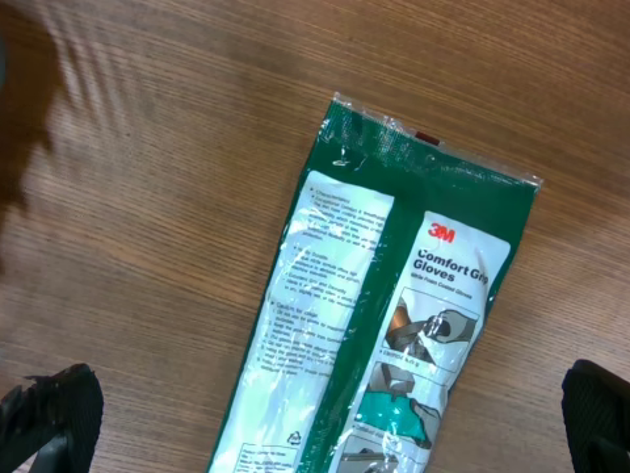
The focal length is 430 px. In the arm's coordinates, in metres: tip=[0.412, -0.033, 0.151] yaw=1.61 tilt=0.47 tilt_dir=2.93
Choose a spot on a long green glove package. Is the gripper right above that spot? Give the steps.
Long green glove package: at (407, 218)
Going straight down, the gripper lands at: (306, 295)
Error right in the image: about 0.058 m
Error up in the image: about 0.044 m
Image right, in the arm's axes = (cos(yaw), sin(yaw)) = (cos(1.61), sin(1.61)) = (-0.039, 0.999)
Image up, in the arm's axes = (-sin(yaw), cos(yaw)) = (-0.999, -0.039)
Move = error right * image right + error up * image up = 0.058 * (-0.039, 0.999) + 0.044 * (-0.999, -0.039) = (-0.046, 0.056) m
Goal = tip + move = (0.412, -0.033) + (-0.046, 0.056) = (0.366, 0.023) m
Distance to move = sqrt((-0.046)^2 + 0.056^2) = 0.072 m
Lined up (within 0.02 m)? 0.072 >= 0.02, so no
